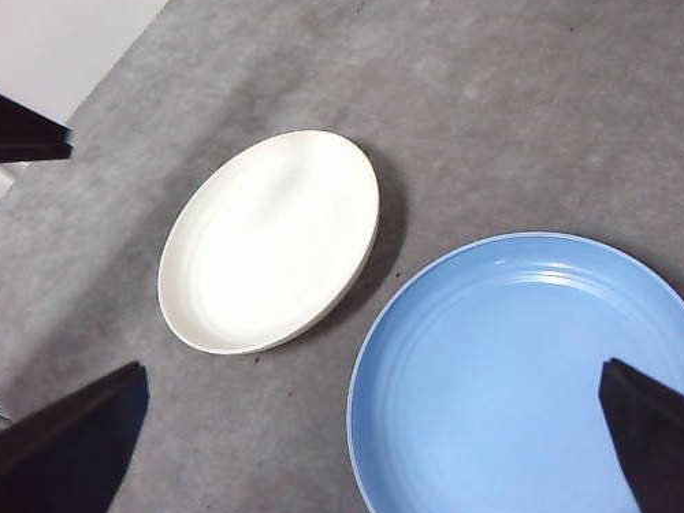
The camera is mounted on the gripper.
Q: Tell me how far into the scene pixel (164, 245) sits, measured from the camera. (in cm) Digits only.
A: 57.7
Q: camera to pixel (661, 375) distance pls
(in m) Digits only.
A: 0.317
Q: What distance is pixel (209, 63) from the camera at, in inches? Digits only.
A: 27.5
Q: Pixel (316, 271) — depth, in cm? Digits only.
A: 46.0
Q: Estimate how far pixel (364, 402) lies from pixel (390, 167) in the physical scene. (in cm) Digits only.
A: 19.8
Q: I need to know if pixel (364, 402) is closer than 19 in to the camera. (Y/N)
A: Y.
